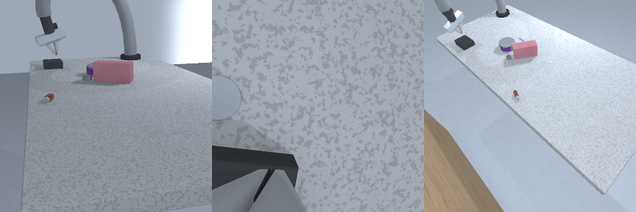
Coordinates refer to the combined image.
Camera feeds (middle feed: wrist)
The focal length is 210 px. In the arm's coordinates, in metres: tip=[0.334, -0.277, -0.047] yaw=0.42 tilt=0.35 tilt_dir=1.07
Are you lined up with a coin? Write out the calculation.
Coin: pixel (216, 97)
Going straight down, the gripper lands at: (270, 148)
Gap right in the image ≈ -0.030 m
Gap up in the image ≈ 0.031 m
Image right, in the arm's axes = (cos(yaw), sin(yaw)) = (cos(0.42), sin(0.42)) = (0.913, 0.408)
Image up, in the arm's axes = (-sin(yaw), cos(yaw)) = (-0.408, 0.913)
Move = gap right × image right + gap up × image up = -0.030 × (0.913, 0.408) + 0.031 × (-0.408, 0.913) = (-0.040, 0.016) m
New position = tip + move = (0.334, -0.277) + (-0.040, 0.016) = (0.294, -0.261) m
Length of the move = √((-0.040)² + 0.016²) = 0.043 m
Lined up (within 0.02 m)? 0.043 ≥ 0.02, so no
